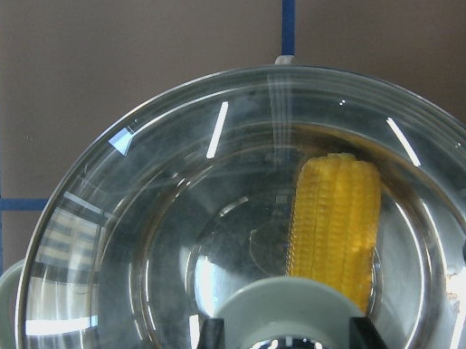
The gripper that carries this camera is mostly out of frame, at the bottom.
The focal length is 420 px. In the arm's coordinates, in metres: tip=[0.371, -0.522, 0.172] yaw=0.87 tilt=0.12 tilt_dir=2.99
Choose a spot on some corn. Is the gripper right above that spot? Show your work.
Corn: pixel (337, 197)
Where the gripper would land: (286, 340)
Error right in the image ≈ 0.030 m
Error up in the image ≈ 0.053 m
Image right, in the arm's axes = (cos(yaw), sin(yaw)) = (cos(0.87), sin(0.87)) = (0.645, 0.764)
Image up, in the arm's axes = (-sin(yaw), cos(yaw)) = (-0.764, 0.645)
Move = error right * image right + error up * image up = 0.030 * (0.645, 0.764) + 0.053 * (-0.764, 0.645) = (-0.021, 0.057) m
New position = tip + move = (0.371, -0.522) + (-0.021, 0.057) = (0.350, -0.465) m
Length of the move = sqrt((-0.021)^2 + 0.057^2) = 0.061 m
Lined up (within 0.02 m)? 0.061 >= 0.02, so no
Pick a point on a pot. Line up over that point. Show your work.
Pot: pixel (168, 217)
Where the gripper would land: (286, 340)
Error right in the image ≈ -0.068 m
Error up in the image ≈ 0.042 m
Image right, in the arm's axes = (cos(yaw), sin(yaw)) = (cos(0.87), sin(0.87)) = (0.645, 0.764)
Image up, in the arm's axes = (-sin(yaw), cos(yaw)) = (-0.764, 0.645)
Move = error right * image right + error up * image up = -0.068 * (0.645, 0.764) + 0.042 * (-0.764, 0.645) = (-0.076, -0.025) m
New position = tip + move = (0.371, -0.522) + (-0.076, -0.025) = (0.295, -0.547) m
Length of the move = sqrt((-0.076)^2 + (-0.025)^2) = 0.080 m
Lined up to begin with (within 0.02 m)? 0.080 >= 0.02, so no
